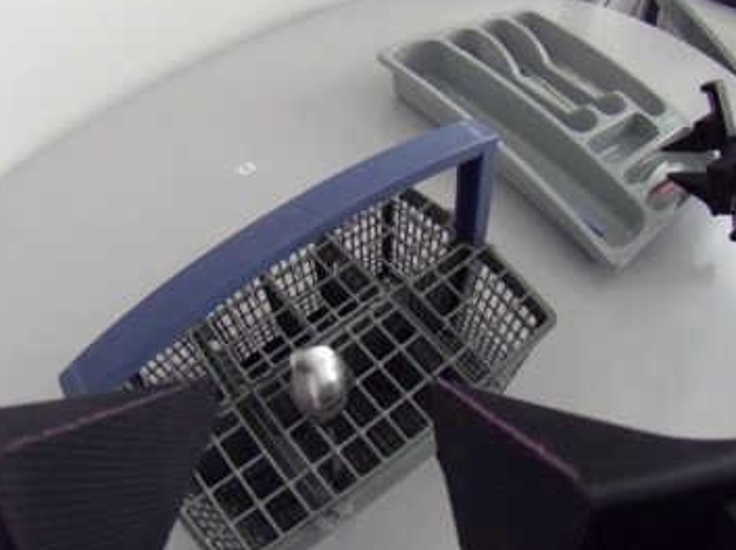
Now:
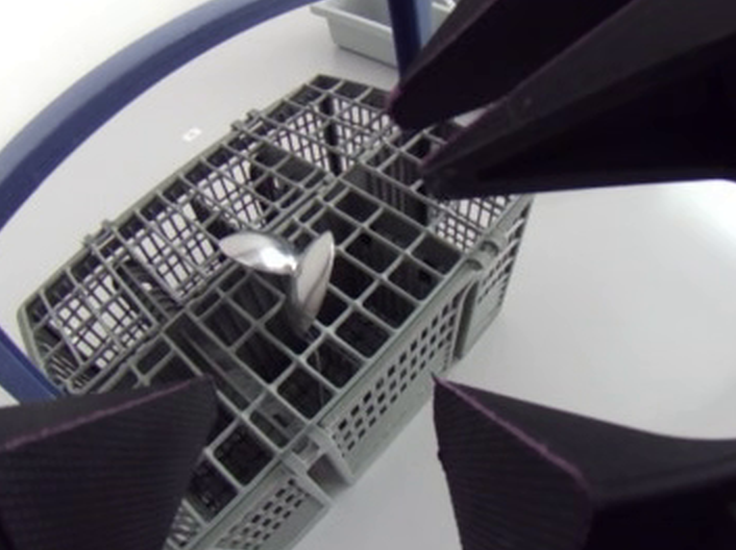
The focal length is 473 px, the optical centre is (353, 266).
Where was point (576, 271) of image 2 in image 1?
[562, 382]
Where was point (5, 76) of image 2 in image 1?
[71, 67]
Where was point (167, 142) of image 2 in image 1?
[223, 175]
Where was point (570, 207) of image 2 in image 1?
[574, 316]
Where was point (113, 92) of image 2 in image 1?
[191, 313]
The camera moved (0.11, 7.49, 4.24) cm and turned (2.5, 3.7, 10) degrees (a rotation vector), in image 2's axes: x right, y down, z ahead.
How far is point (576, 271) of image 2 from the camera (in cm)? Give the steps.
In image 1: (562, 382)
Lens distortion: too large to triangulate
Depth ≈ 30.7 cm
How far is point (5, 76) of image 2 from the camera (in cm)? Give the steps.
In image 1: (71, 67)
Lens distortion: too large to triangulate
Depth ≈ 45.9 cm
